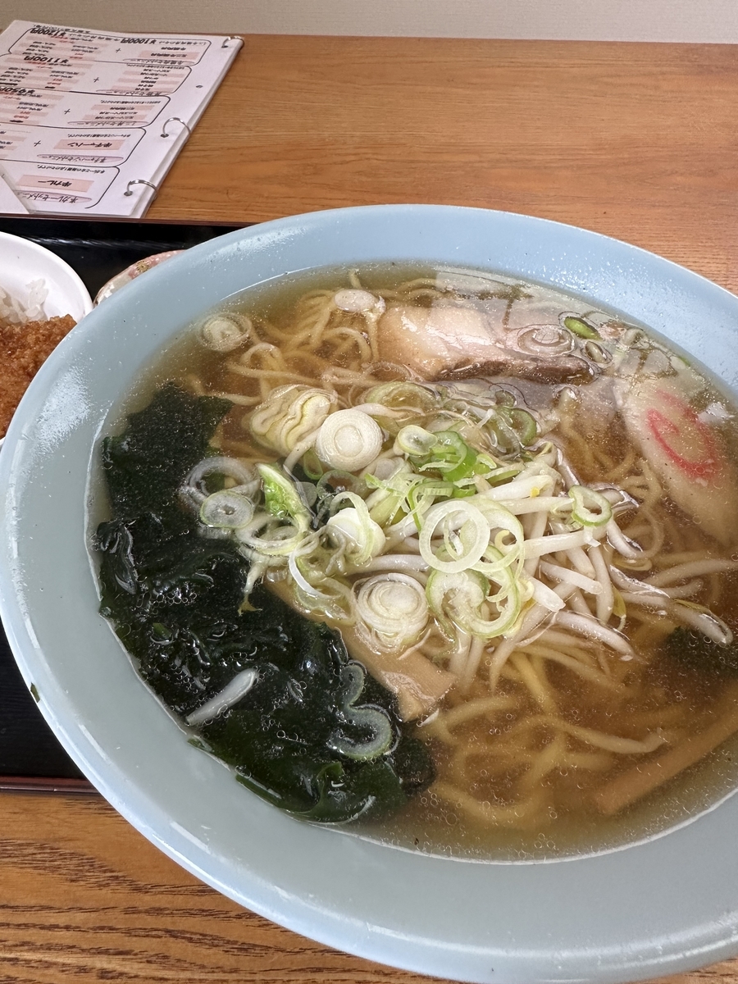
What's the depth of the sliced pork chashu located at (467, 348) in this frame? A rough figure will do. Reply in plain English.
The sliced pork chashu located at (467, 348) sits about 24 centimetres away.

What's the depth of the sliced green onion located at (473, 602) in this frame? A rough figure will do. Reply in plain English.
The sliced green onion located at (473, 602) sits about 18 centimetres away.

What's the depth of point (2, 559) in this frame? A rough figure will do. Reply in plain English.
Point (2, 559) sits about 16 centimetres away.

What's the depth of the wakame seaweed located at (225, 640) in this frame? A rough figure will do. Reply in plain English.
The wakame seaweed located at (225, 640) sits about 17 centimetres away.

